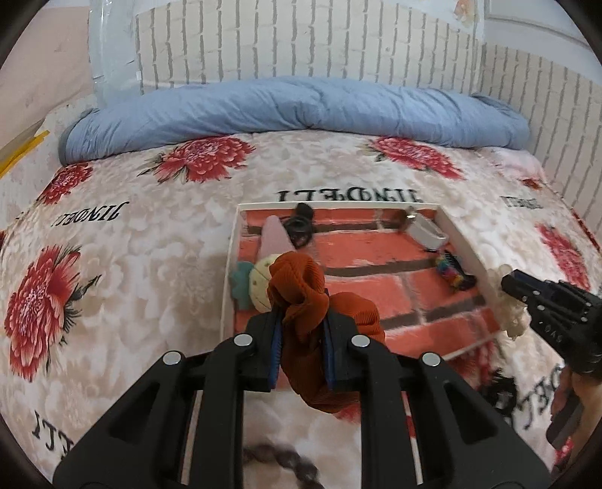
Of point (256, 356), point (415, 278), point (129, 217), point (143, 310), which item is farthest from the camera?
point (129, 217)

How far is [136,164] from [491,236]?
2.834 ft

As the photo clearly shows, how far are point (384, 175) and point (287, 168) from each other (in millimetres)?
205

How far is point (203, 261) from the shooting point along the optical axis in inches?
10.85

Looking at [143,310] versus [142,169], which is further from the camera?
[142,169]

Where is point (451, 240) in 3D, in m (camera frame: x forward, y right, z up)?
(0.320, 0.243, -0.002)

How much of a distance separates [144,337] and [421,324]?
0.998ft

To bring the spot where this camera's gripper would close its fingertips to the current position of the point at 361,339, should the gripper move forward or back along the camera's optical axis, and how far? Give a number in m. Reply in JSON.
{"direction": "back", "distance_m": 0.055}

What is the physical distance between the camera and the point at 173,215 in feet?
1.115

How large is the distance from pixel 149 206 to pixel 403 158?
602 mm

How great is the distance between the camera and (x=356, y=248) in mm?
306

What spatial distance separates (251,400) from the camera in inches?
6.54

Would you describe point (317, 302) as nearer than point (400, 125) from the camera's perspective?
Yes

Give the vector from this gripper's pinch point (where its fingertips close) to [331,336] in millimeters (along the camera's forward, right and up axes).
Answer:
(-51, 11, -1)

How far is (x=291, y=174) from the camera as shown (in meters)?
0.445

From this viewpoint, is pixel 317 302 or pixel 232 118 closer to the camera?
pixel 317 302

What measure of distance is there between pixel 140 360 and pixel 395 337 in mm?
268

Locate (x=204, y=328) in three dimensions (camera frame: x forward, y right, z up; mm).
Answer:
(210, -98, -91)

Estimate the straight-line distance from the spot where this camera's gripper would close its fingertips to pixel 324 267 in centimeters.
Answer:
15.1

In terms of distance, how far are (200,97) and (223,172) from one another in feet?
1.160

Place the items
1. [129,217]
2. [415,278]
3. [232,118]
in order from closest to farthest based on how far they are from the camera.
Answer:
[415,278], [129,217], [232,118]

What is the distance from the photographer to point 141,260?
0.269 metres

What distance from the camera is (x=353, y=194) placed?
397mm

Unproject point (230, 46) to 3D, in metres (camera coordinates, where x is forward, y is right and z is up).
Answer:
(0.716, -0.305, 0.840)

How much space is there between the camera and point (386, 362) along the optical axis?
0.204ft

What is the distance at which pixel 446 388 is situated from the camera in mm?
49

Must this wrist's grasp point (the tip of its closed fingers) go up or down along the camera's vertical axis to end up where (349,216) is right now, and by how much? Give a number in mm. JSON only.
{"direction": "up", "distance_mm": 69}
